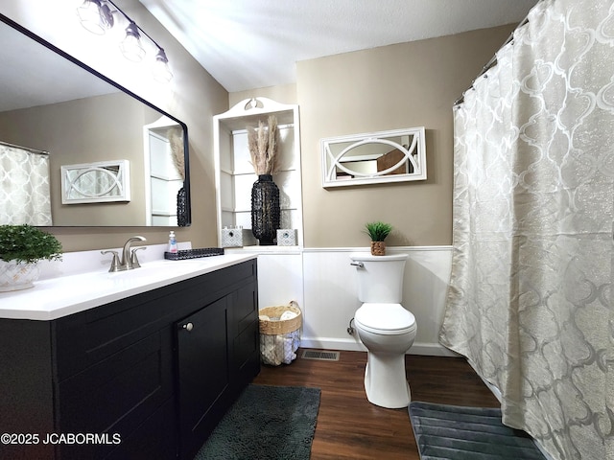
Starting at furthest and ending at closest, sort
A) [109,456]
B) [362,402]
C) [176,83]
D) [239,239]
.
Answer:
[239,239], [176,83], [362,402], [109,456]

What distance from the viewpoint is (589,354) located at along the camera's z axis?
802 mm

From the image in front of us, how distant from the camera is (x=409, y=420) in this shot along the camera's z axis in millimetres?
1255

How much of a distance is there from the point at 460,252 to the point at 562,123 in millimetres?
1049

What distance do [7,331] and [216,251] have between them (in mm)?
1231

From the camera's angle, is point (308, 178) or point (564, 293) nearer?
point (564, 293)

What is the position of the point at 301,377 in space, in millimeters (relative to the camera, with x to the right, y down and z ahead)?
(-36, 996, 1626)

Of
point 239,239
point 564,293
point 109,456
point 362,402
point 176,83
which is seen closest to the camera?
point 109,456

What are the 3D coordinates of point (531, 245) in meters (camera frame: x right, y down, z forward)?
(0.97, 0.07, 1.05)

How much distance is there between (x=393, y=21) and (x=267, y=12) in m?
0.87

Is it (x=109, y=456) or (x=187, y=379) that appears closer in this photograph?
(x=109, y=456)

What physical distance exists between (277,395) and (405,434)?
704mm

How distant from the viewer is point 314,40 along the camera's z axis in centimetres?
181

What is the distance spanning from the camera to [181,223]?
174cm

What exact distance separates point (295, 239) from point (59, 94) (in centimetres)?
157

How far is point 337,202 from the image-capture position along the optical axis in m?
1.99

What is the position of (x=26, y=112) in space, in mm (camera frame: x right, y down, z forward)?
(-1093, -458, 936)

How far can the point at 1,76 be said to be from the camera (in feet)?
2.89

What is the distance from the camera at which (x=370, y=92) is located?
6.31 ft

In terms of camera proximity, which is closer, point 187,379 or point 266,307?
point 187,379

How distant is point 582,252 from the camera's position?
0.83m

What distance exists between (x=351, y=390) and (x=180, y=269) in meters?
1.24

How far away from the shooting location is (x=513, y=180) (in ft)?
3.52
